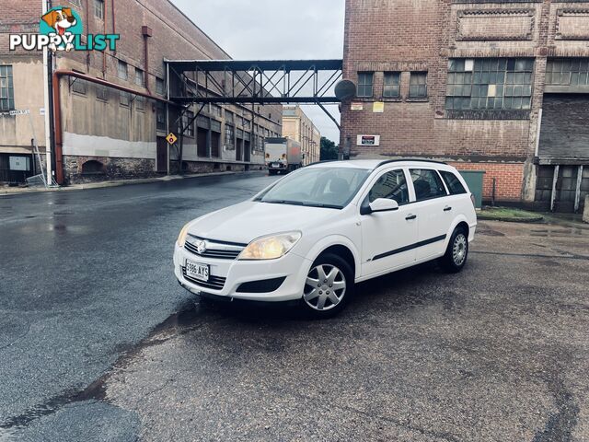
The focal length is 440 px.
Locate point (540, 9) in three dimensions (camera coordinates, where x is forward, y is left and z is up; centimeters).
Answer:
(1583, -893, 766)

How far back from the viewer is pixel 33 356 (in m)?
3.46

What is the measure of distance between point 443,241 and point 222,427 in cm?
437

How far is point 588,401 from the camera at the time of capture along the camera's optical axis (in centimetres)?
301

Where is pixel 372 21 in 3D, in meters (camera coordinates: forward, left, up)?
(17.03, -3.03, 7.77)

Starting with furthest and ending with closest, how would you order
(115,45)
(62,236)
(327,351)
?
(115,45) > (62,236) > (327,351)

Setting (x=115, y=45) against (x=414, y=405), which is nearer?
(x=414, y=405)

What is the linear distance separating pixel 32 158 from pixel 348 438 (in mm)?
21962

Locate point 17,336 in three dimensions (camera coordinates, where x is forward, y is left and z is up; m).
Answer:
(3.82, 2.42, -1.01)

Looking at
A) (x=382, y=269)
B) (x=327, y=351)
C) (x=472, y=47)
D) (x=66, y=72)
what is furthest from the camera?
(x=66, y=72)

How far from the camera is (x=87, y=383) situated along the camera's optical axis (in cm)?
310

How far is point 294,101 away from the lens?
26.6m

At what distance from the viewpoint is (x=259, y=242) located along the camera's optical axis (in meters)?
3.99

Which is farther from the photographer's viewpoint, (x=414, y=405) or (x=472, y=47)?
(x=472, y=47)

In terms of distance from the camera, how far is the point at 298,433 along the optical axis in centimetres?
260

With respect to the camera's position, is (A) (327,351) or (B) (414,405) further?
(A) (327,351)

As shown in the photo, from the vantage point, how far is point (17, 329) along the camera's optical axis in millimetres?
3971

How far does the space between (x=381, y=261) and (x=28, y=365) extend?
11.5ft

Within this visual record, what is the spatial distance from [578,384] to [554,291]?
9.06ft

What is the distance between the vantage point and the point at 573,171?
1609 centimetres

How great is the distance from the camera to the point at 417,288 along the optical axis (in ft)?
18.5

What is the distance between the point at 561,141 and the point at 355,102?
8035 mm

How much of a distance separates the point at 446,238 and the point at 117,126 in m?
22.5
